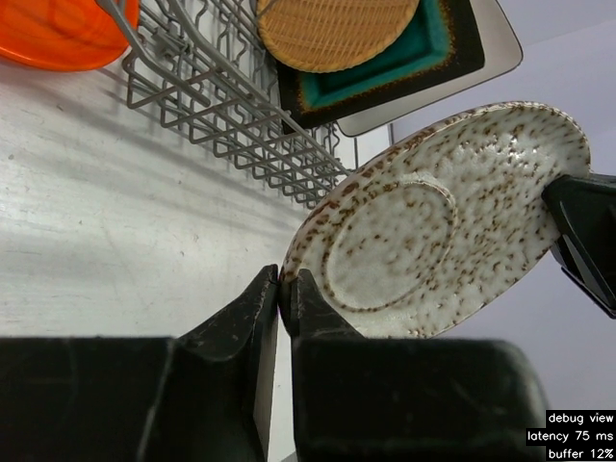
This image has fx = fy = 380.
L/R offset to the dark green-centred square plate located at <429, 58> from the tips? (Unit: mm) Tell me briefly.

Close to 126 mm to the right.

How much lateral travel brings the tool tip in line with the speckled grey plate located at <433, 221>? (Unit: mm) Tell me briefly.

64 mm to the right or so.

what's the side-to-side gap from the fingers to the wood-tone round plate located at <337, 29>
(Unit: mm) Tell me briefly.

About 42 mm to the right, I think.

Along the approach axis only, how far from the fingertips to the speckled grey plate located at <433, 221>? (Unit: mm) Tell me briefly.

Roughly 29 mm ahead of the tips.

